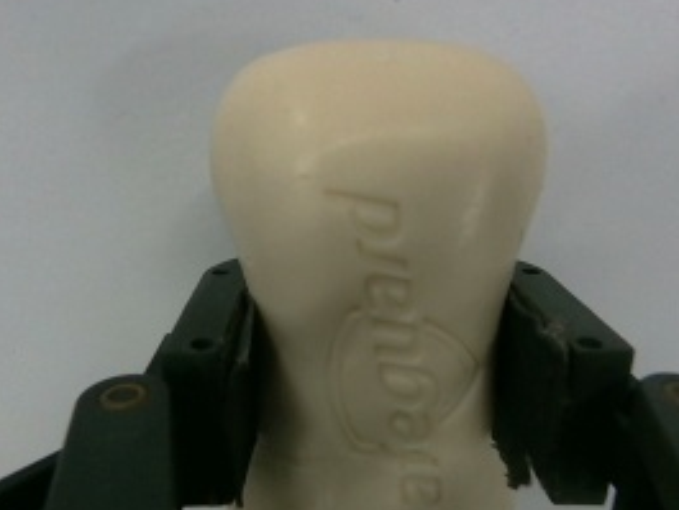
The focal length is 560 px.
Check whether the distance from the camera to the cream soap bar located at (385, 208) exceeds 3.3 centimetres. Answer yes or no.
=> yes
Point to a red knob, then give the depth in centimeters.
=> I can't answer that: there isn't a red knob in the photo.
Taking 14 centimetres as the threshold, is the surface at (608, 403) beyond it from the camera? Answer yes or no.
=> no
